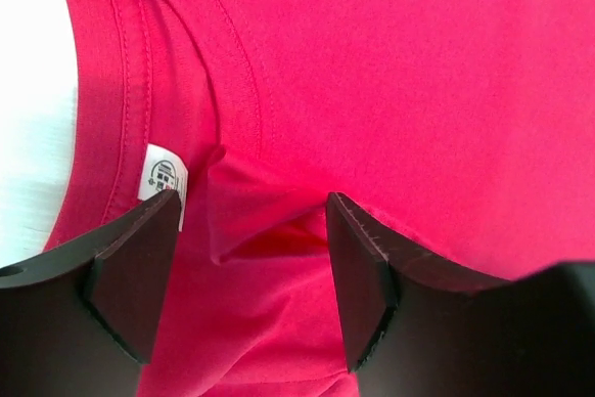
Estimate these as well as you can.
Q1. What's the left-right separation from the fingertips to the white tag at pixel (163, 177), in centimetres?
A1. 3.8 centimetres left.

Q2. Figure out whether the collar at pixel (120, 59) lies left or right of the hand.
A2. Left.

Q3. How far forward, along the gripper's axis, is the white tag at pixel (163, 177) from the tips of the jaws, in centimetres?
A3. Roughly 1.8 centimetres.

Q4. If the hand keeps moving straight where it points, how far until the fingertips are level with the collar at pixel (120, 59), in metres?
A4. Roughly 0.043 metres.

